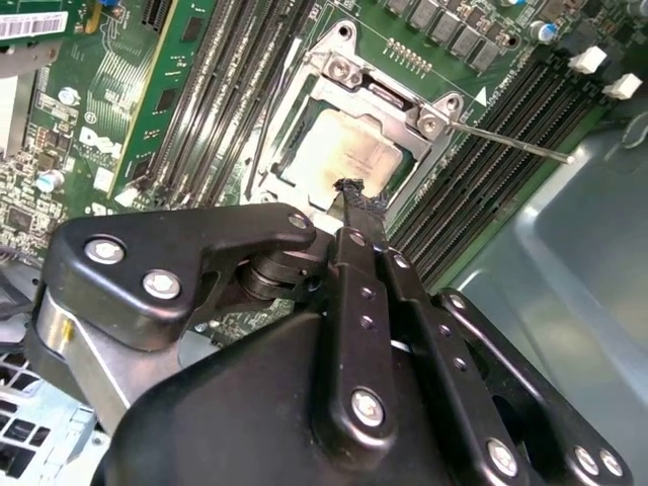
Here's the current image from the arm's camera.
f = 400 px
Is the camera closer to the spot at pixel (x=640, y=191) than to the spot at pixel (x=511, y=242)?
Yes

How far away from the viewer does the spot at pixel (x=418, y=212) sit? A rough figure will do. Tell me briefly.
Maybe 20 centimeters.

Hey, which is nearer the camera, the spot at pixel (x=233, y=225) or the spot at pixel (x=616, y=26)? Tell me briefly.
The spot at pixel (x=233, y=225) is in front.

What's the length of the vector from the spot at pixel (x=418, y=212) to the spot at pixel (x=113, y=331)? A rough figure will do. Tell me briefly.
Close to 16 centimeters.

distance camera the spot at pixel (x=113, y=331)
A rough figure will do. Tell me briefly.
I'd say 7 centimeters.

